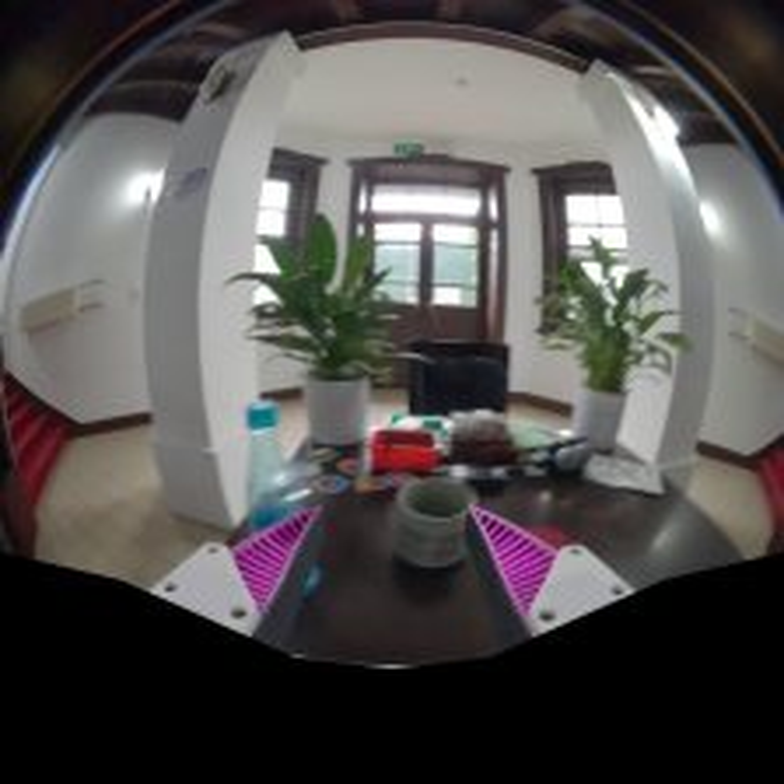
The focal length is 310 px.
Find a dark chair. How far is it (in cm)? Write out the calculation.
Position in the image: (453, 376)
Edge pixels: (407, 378), (505, 378)
Span in the image = 505 − 407 = 98 px
Actual span ≈ 41.9 cm
Depth = focal length × actual span ÷ span in the image = 310 × 41.9 ÷ 98 = 132.5 cm
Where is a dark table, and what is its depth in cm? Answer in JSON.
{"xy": [369, 603], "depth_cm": 28.8}
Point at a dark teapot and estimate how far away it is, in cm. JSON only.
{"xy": [484, 435], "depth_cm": 64.8}
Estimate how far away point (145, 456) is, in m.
1.838
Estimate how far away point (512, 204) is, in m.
2.862
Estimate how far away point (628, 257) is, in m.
1.168
